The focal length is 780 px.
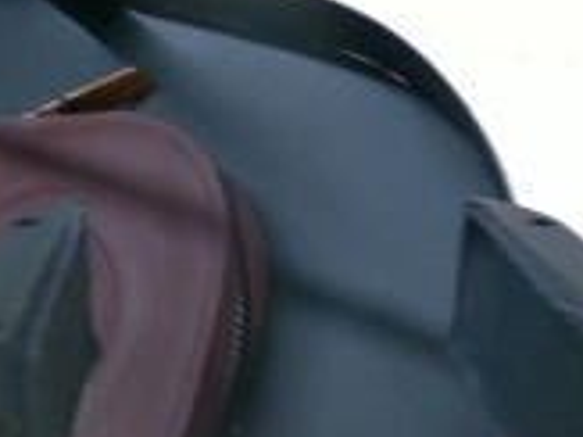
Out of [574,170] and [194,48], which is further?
[194,48]

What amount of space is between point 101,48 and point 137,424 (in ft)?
0.375

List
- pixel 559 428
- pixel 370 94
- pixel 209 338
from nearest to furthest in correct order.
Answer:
1. pixel 559 428
2. pixel 209 338
3. pixel 370 94

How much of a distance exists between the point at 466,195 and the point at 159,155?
0.068 m

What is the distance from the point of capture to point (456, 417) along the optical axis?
16.3 cm

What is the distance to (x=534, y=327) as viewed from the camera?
86 mm

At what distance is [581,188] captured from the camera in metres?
0.169

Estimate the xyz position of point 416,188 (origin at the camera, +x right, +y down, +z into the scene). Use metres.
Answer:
(0.028, -0.007, 0.179)

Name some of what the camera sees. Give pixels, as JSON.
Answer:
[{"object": "dark red-brown zip pouch", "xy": [112, 356]}]

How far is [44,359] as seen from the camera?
0.249 ft

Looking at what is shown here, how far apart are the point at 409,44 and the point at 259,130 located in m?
0.042

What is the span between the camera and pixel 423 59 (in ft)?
0.588

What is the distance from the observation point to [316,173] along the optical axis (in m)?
0.188

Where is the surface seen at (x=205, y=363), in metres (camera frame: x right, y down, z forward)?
(-0.018, 0.029, 0.157)

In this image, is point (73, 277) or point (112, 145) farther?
point (112, 145)

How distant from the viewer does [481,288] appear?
101mm

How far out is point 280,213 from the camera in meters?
0.188

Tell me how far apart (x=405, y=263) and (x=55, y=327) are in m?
0.106
